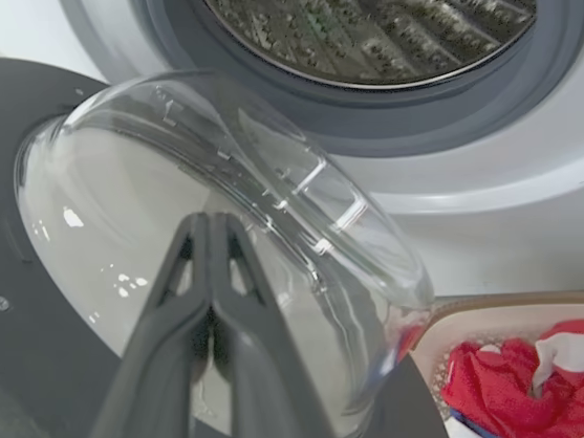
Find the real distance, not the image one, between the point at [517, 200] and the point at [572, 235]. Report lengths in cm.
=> I get 7.0 centimetres.
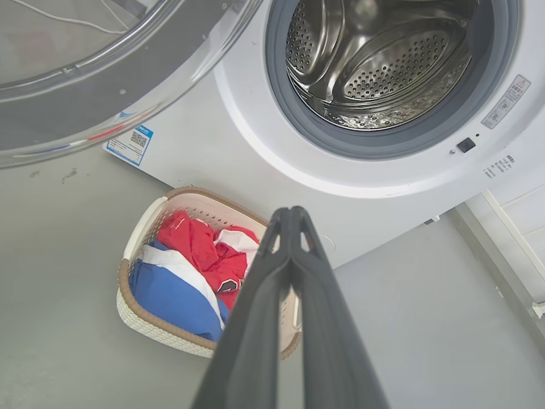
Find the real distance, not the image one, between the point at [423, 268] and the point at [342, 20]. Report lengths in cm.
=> I get 96.1 centimetres.
